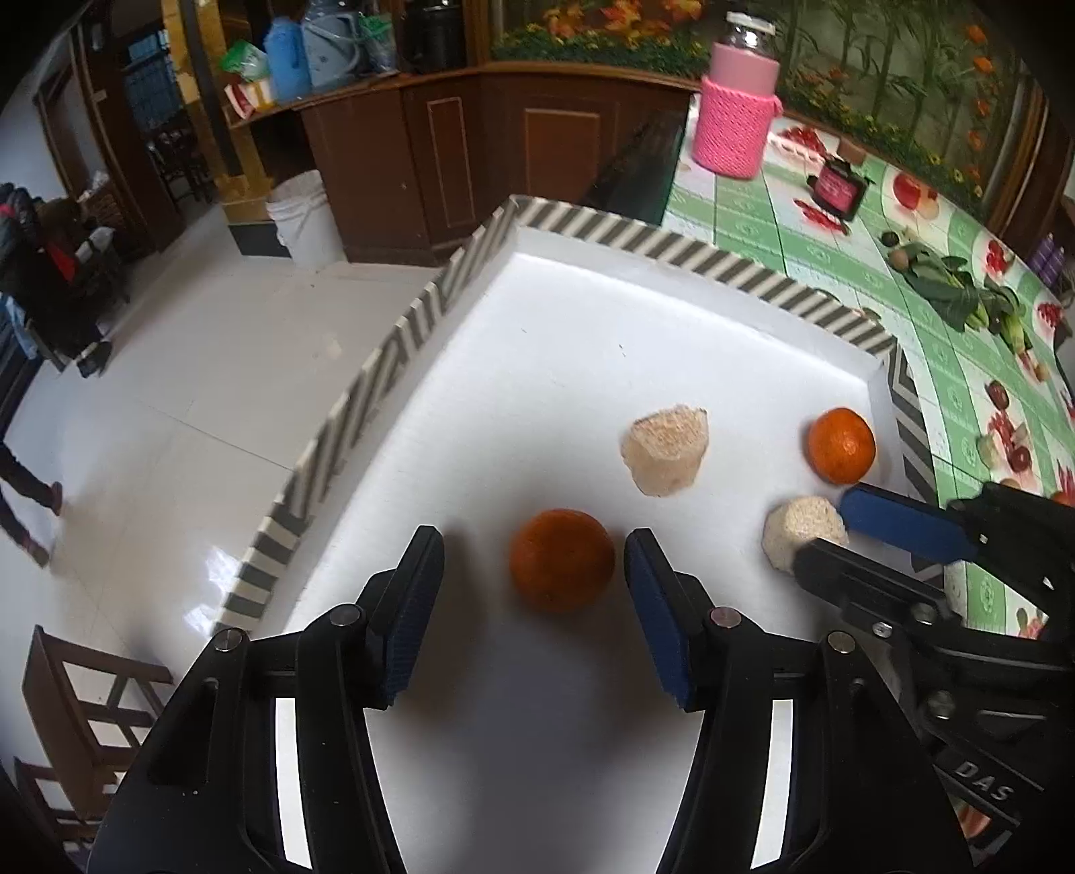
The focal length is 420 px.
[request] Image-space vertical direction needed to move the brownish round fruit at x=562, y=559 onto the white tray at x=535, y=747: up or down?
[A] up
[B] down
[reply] B
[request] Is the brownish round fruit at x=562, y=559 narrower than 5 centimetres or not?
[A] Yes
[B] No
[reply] A
